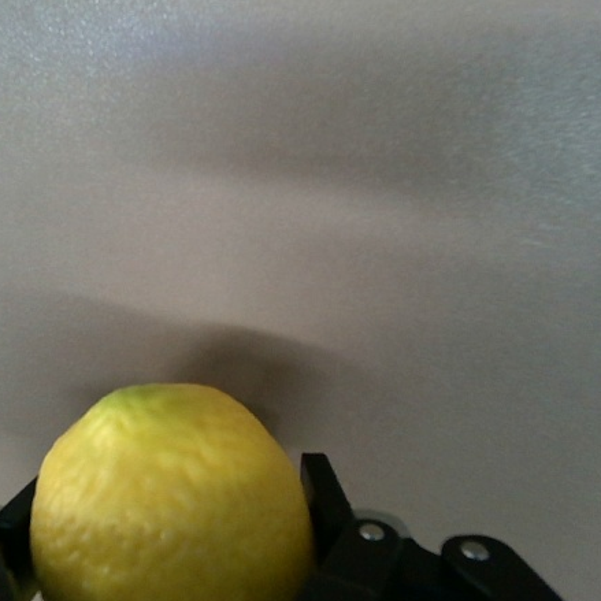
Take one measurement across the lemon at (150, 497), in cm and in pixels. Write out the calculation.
Actual size: about 5.8 cm
Edges: (34, 497), (304, 497)
Size in pixels = 304 - 34 = 270 px
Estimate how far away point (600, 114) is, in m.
0.12
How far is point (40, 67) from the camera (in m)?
0.13
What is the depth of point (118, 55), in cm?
12.9
